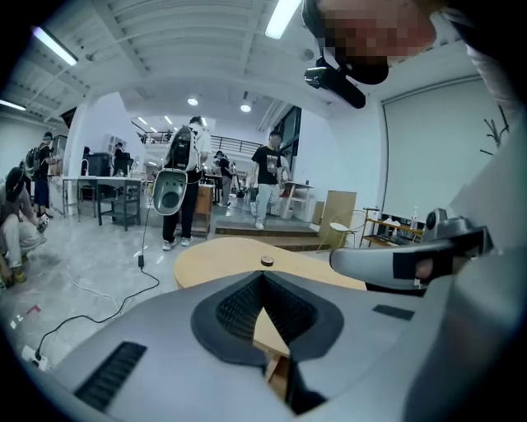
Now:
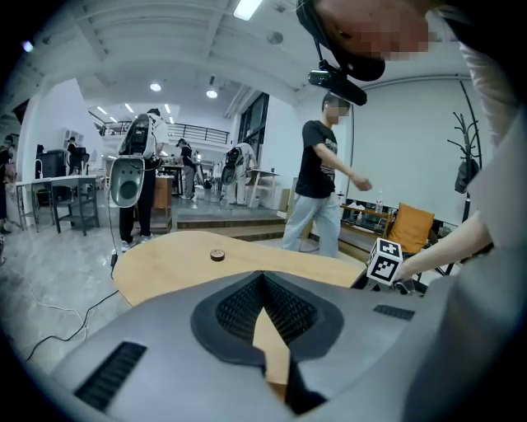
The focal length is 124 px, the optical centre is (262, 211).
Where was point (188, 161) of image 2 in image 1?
[226, 172]
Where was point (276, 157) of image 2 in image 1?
[310, 170]
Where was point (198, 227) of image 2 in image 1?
[234, 234]
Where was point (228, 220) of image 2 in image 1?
[263, 229]
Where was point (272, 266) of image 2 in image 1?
[315, 274]
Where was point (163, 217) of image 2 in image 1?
[203, 222]
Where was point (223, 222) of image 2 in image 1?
[259, 231]
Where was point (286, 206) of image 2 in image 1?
[319, 219]
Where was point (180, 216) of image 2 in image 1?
[218, 222]
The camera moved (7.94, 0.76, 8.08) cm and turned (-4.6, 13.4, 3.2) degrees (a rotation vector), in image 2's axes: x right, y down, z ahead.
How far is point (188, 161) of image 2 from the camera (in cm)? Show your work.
In image 1: (226, 172)
Lens distortion: too large to triangulate
Depth by eye ≈ 247.3 cm
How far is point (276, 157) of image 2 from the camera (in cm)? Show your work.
In image 1: (310, 170)
Lens distortion: small
With the camera's turn undone = (310, 170) rotated by (4.6, -13.4, -3.2) degrees = (277, 160)
Shift in y = 160 - 157 = 3 px, too small to triangulate
Depth by eye ≈ 282.2 cm
